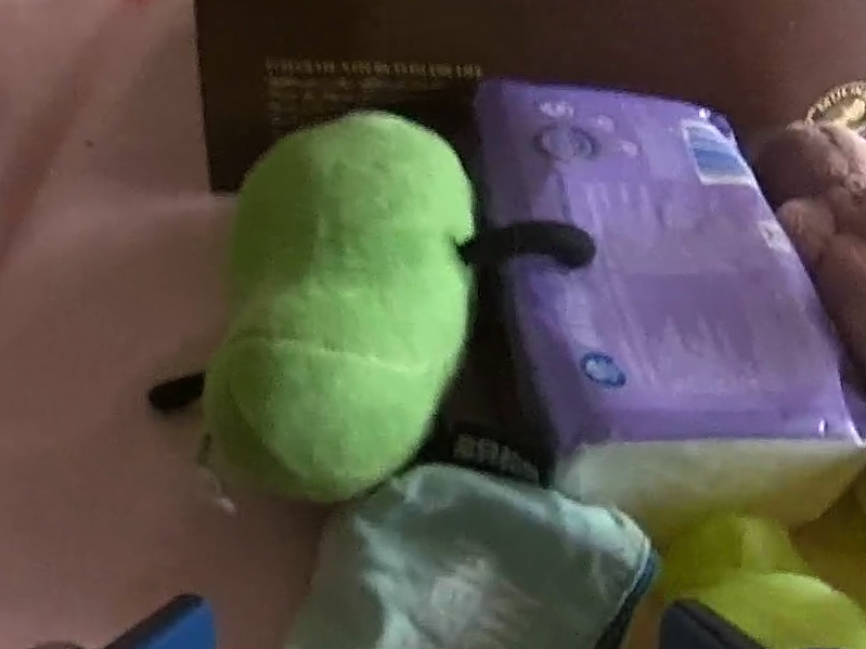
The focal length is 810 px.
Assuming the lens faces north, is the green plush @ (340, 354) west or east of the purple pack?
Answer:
West
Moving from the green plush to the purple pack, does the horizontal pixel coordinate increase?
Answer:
Yes
